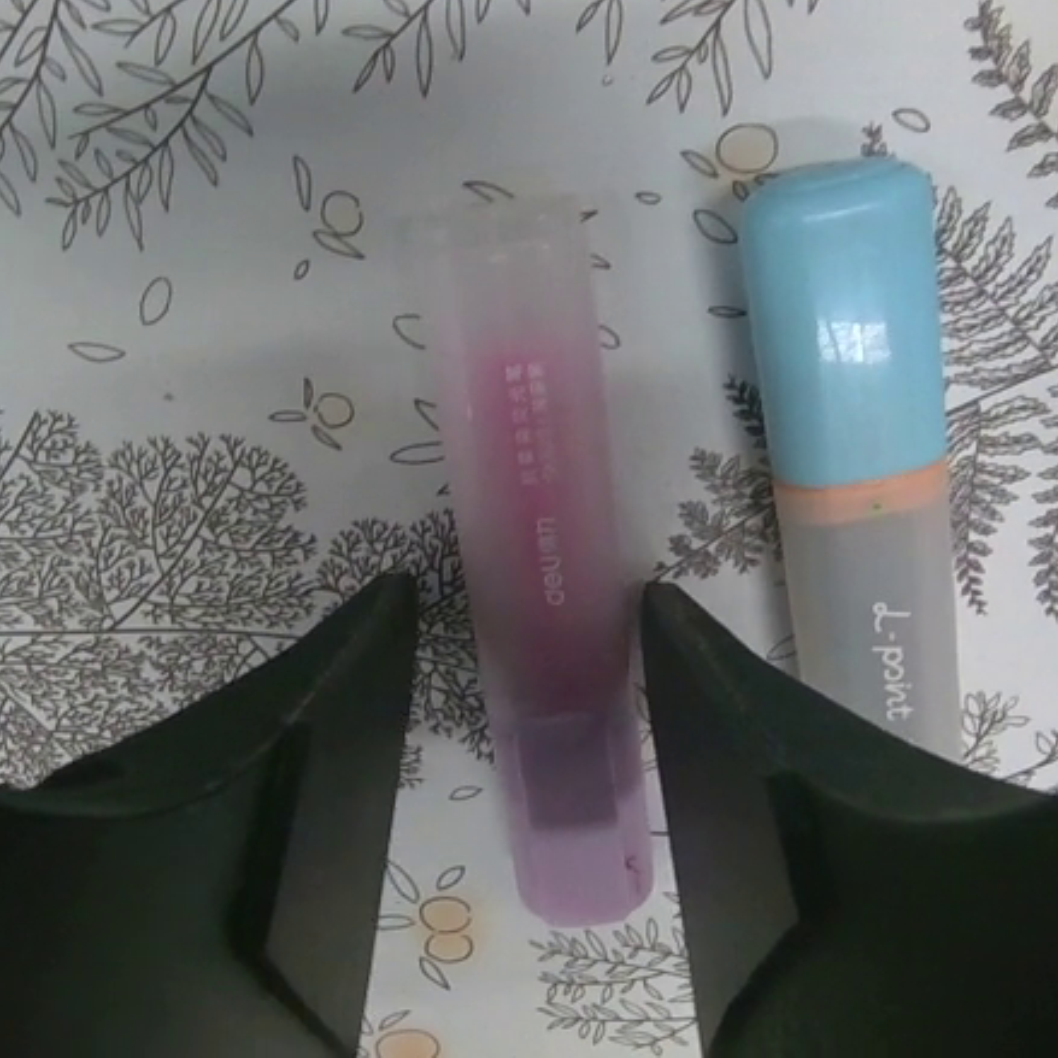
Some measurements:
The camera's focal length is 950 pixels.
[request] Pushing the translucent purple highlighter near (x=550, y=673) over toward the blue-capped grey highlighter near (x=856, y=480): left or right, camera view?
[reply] Right
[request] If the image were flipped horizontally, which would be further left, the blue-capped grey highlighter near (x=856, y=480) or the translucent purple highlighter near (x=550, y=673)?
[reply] The blue-capped grey highlighter
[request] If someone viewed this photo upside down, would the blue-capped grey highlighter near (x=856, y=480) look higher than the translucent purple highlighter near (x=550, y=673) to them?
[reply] No
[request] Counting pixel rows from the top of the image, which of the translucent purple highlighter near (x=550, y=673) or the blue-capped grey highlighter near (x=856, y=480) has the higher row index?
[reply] The translucent purple highlighter
